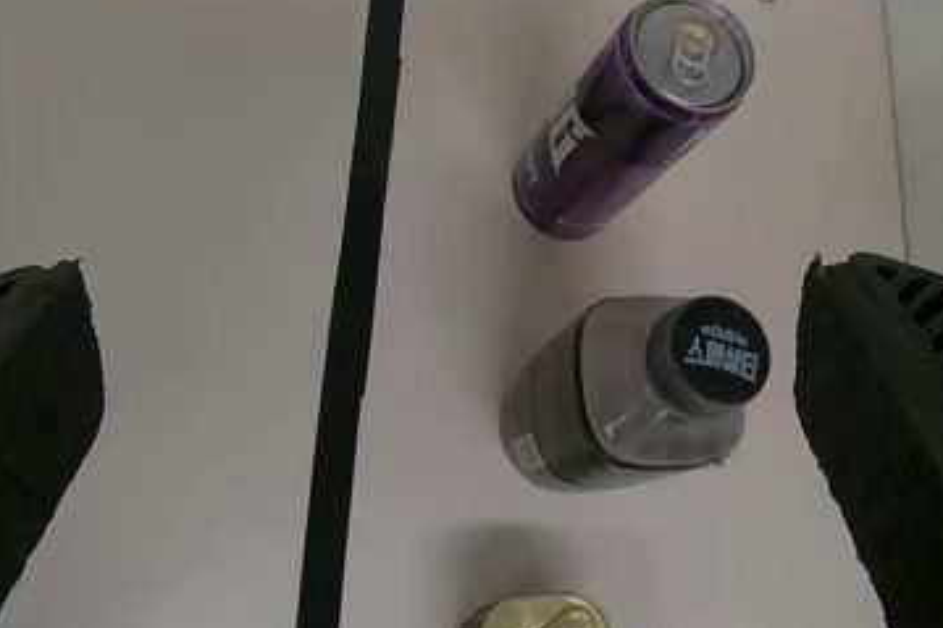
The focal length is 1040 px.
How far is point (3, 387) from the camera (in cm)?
8.6
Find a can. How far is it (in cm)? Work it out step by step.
Location: (673, 72)
Edges: (585, 72), (675, 161)
Span in the image = √((675 − 585)² + (161 − 72)²) = 127 px
True span ≈ 5.2 cm
Distance from the camera = focal length × true span / span in the image = 1040 × 5.2 / 127 = 42.6 cm
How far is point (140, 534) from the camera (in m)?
0.42
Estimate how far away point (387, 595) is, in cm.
44.6
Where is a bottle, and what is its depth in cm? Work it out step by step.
Location: (634, 395)
Edges: (635, 298), (635, 482)
Span in the image = 482 − 298 = 184 px
True span ≈ 7.0 cm
Distance from the camera = focal length × true span / span in the image = 1040 × 7.0 / 184 = 39.6 cm
